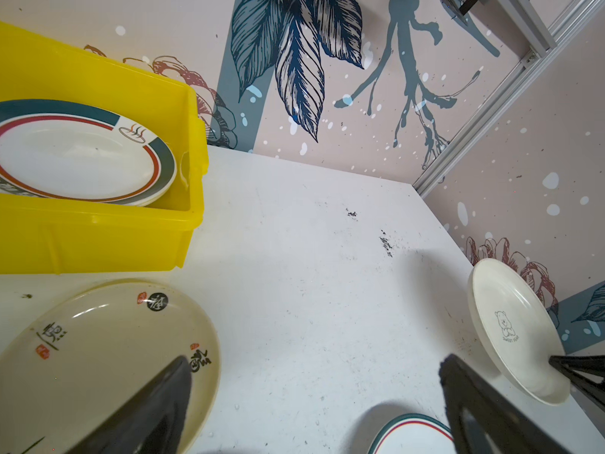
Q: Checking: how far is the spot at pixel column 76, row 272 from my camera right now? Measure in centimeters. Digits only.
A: 25.1
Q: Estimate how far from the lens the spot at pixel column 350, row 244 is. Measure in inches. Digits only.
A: 18.4
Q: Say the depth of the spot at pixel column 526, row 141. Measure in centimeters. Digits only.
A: 58.4
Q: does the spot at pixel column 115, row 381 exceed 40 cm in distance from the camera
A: Nope
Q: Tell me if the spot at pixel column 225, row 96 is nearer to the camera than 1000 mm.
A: Yep
